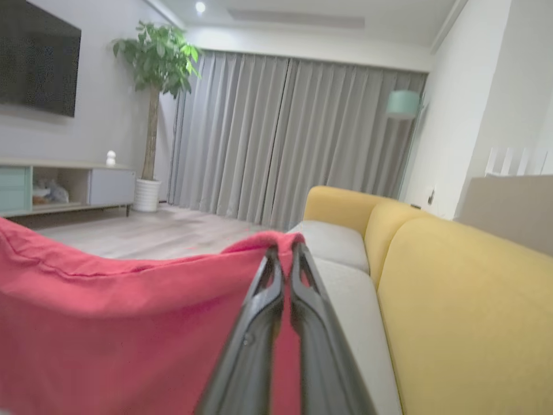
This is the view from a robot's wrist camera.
distance camera to the point at (238, 173) ... 3.8 m.
distance camera to the point at (407, 332) ... 0.7 m.
distance camera to the point at (420, 42) ... 3.0 m.
distance camera to the point at (38, 98) ... 2.2 m.
distance camera to the point at (56, 159) ... 2.4 m.
distance camera to the point at (222, 183) ... 3.8 m.
depth reading for the point at (16, 90) ... 2.0 m.
